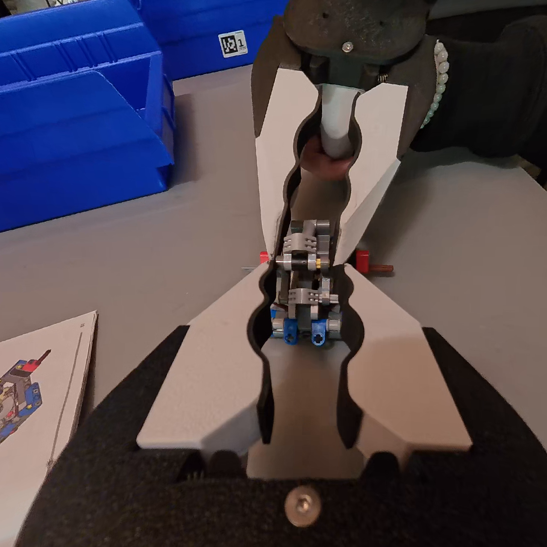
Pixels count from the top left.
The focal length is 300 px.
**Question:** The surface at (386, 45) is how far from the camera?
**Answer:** Roughly 15.9 centimetres.

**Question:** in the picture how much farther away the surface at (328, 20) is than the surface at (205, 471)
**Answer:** Roughly 10.3 centimetres.

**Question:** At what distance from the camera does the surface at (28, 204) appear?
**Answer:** Roughly 29.7 centimetres.

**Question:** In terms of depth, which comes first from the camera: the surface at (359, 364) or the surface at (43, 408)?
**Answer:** The surface at (359, 364).

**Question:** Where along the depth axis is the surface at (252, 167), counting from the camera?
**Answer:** Roughly 31.0 centimetres.

